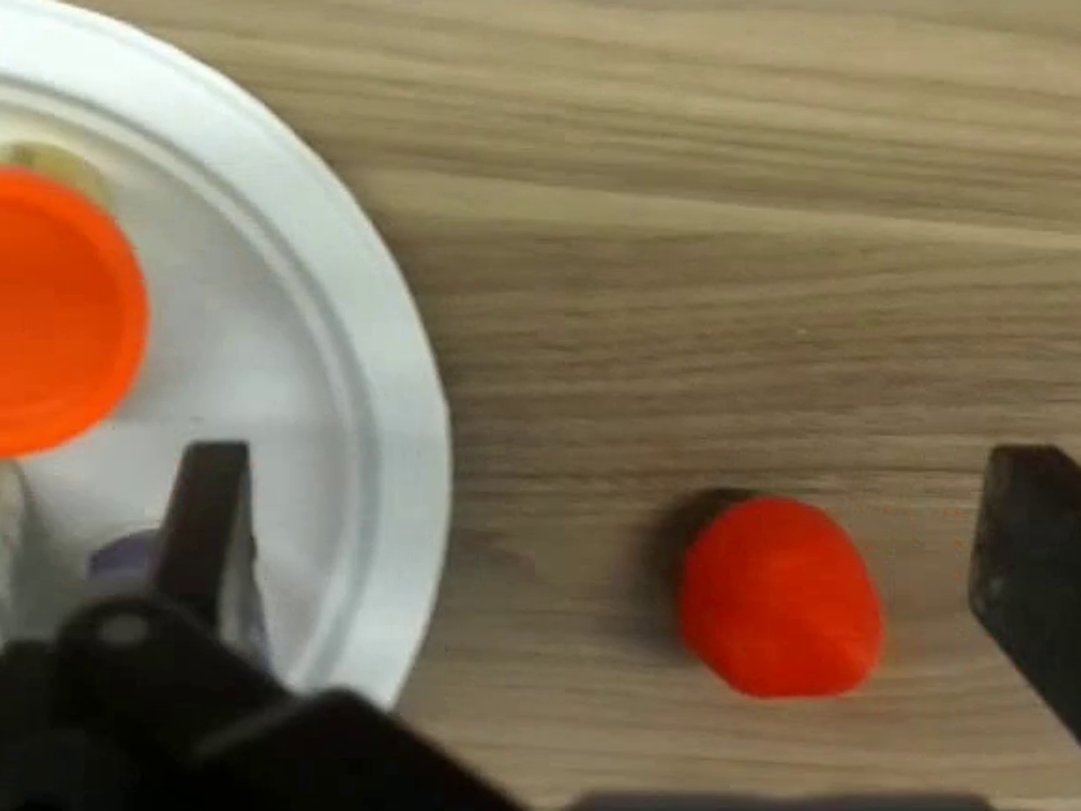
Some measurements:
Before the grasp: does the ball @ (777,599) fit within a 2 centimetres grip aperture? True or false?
False
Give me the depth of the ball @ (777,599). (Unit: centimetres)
Its depth is about 29.3 centimetres.
